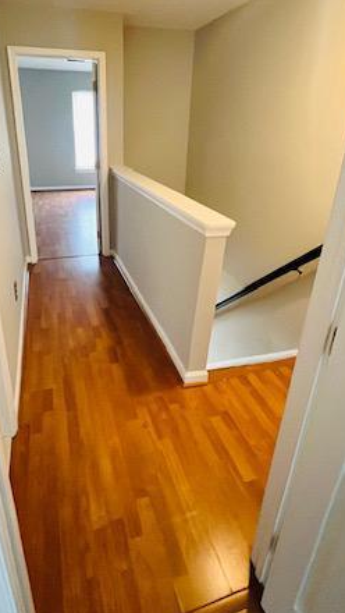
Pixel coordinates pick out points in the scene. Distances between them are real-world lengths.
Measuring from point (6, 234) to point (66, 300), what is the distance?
0.95 metres

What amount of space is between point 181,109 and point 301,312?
275 centimetres

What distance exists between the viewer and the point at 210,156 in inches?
133

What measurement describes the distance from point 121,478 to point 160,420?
1.21 ft

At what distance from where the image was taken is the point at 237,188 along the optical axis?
3.00 metres

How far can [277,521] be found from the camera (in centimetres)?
111

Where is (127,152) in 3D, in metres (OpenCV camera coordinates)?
(-0.55, -1.87, 3.74)

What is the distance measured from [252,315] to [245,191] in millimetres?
1086

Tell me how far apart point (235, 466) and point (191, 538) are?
0.38 meters

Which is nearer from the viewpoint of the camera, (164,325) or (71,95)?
(164,325)

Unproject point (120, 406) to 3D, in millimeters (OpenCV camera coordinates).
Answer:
(-297, 532, 1901)

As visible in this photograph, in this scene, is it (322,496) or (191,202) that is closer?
(322,496)

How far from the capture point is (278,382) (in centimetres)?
218

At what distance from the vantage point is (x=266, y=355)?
93.9 inches

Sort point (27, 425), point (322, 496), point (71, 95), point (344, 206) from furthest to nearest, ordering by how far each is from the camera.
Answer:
point (71, 95)
point (27, 425)
point (322, 496)
point (344, 206)

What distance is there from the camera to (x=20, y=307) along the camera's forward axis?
2380mm

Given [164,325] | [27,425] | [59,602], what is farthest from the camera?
[164,325]

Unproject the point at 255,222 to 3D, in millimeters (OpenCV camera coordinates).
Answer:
(698, -740, 2816)

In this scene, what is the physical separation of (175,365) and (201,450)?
22.9 inches

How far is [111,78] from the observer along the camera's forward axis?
2902mm

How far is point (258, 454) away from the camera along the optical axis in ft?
5.63

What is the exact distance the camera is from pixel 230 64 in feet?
9.23
